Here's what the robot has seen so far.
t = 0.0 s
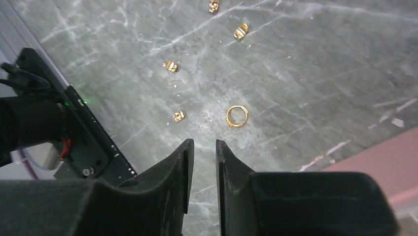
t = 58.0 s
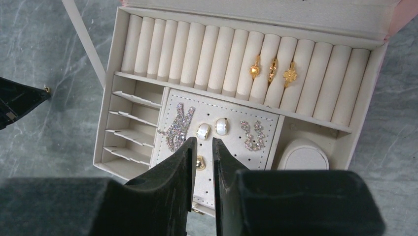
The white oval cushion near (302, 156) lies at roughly six inches from the camera.
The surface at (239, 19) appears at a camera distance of seven inches.
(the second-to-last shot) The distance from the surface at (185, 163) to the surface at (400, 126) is seven inches.
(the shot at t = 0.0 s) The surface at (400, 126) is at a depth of seven inches.
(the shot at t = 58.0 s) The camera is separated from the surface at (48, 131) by fourteen inches.
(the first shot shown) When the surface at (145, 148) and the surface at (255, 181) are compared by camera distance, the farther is the surface at (145, 148).
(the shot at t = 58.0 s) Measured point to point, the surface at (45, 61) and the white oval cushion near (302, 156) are sixteen inches apart.
